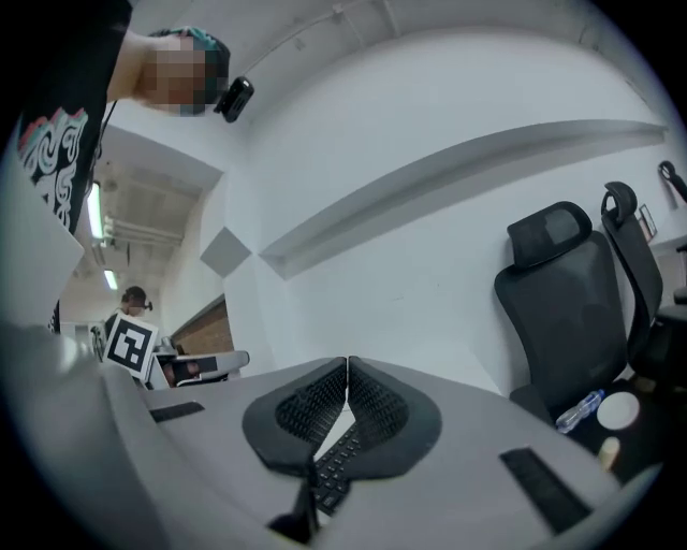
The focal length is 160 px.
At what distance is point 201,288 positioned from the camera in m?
1.411

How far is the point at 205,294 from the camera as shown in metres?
1.343

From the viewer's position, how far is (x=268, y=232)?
0.836m

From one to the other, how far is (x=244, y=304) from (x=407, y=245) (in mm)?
943

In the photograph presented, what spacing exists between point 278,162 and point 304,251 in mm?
602

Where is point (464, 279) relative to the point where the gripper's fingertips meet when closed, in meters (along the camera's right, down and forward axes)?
(0.491, -0.028, 0.467)

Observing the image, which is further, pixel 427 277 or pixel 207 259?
pixel 207 259

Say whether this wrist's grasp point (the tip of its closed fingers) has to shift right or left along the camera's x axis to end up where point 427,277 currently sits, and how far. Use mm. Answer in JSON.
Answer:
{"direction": "right", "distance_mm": 355}

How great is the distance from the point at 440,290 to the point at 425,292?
2.47 inches

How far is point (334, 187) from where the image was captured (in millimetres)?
674

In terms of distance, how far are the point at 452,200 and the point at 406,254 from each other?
0.329 m

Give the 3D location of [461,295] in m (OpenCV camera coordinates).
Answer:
(0.469, 0.090, 0.573)

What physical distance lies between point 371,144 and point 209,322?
89.92 inches

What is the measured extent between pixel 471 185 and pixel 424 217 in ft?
0.931

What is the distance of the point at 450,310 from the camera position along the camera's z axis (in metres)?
0.587

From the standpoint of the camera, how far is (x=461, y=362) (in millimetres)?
535

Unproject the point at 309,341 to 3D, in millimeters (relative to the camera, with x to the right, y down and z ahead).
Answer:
(-198, 377, 861)

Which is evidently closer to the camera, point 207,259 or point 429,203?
point 429,203

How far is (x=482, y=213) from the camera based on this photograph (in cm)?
55.4

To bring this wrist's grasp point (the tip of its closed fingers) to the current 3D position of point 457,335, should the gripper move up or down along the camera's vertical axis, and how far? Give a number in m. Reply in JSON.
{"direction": "down", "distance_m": 0.199}

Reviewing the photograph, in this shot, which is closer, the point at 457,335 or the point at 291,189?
the point at 457,335

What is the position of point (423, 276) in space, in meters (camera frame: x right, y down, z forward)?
(0.332, 0.012, 0.648)

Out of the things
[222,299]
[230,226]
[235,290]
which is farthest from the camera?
[222,299]

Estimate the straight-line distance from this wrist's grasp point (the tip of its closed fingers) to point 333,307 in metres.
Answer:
0.723

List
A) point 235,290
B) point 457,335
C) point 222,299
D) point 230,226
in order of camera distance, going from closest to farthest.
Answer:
point 457,335 → point 230,226 → point 235,290 → point 222,299

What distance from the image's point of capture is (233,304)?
0.923 meters

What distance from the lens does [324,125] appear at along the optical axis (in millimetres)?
736
